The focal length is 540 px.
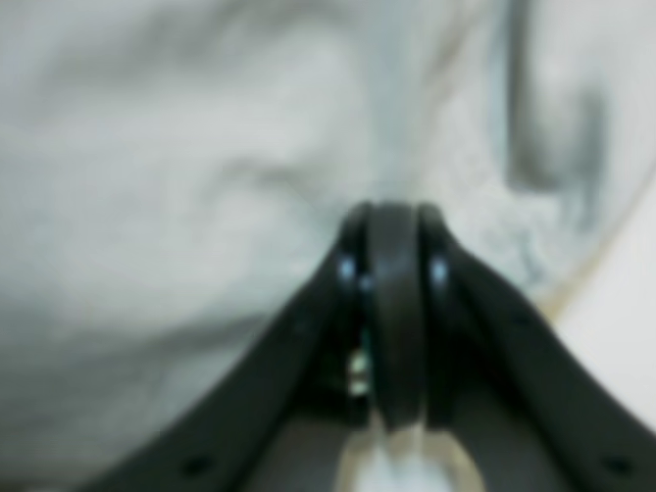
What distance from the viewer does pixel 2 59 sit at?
4.91 inches

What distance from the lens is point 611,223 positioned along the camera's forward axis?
4.52 inches

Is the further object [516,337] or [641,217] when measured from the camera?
[641,217]

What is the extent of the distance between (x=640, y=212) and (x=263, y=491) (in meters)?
0.102

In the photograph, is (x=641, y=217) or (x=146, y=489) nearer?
(x=146, y=489)

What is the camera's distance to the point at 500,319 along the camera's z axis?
0.265 feet

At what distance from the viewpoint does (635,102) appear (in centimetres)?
11.7

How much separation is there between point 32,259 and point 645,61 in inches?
5.54

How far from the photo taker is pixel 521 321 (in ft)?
0.262

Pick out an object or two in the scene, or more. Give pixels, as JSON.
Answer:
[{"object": "shirt", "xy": [28, 174]}]

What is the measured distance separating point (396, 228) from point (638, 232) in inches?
2.41

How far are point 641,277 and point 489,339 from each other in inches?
2.42

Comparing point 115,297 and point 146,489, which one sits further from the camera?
point 115,297

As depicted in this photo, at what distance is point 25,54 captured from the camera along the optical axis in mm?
123

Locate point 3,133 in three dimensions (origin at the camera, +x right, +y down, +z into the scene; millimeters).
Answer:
(-64, -22, 122)

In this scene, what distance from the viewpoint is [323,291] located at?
3.67 inches

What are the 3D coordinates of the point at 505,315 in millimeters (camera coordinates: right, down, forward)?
(28, 11, 82)

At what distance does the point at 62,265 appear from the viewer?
0.119 m
